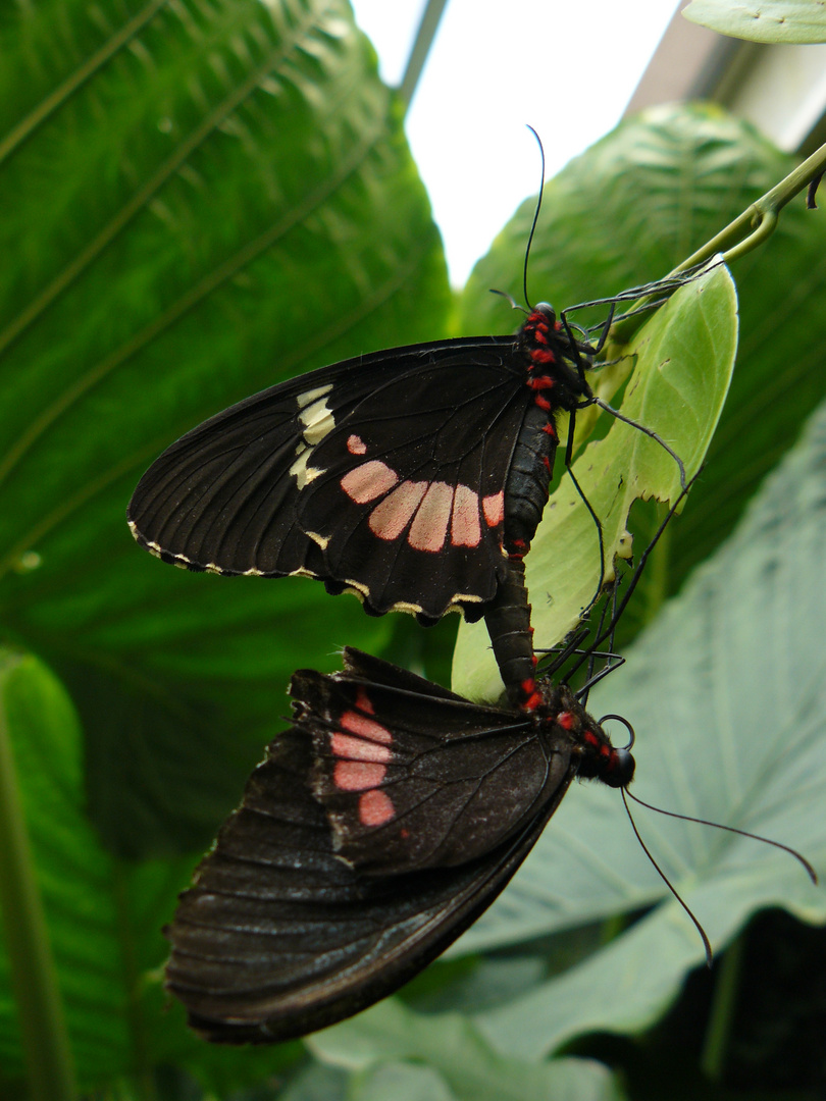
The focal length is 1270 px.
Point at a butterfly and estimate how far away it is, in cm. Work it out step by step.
Location: (382, 479)
Edges: (132, 525), (590, 400)
Span in the image = sqrt((590 - 132)^2 + (525 - 400)^2) = 475 px
Physical span: about 4.6 cm
Depth = focal length * physical span / span in the image = 1270 * 4.6 / 475 = 12.3 cm
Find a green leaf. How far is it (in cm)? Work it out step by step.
Location: (622, 466)
Edges: (480, 697), (731, 284)
Span in the image = sqrt((731 - 480)^2 + (697 - 284)^2) = 483 px
Physical span: about 4.0 cm
Depth = focal length * physical span / span in the image = 1270 * 4.0 / 483 = 10.5 cm
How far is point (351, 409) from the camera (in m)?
0.129
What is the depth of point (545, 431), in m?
0.125
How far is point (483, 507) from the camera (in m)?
0.121
